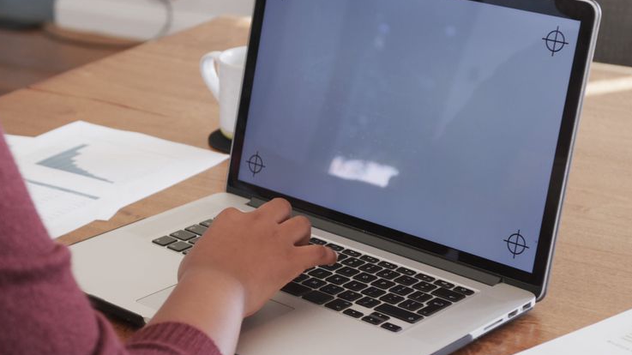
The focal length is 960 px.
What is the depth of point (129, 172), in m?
1.121
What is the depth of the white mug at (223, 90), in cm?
117.2
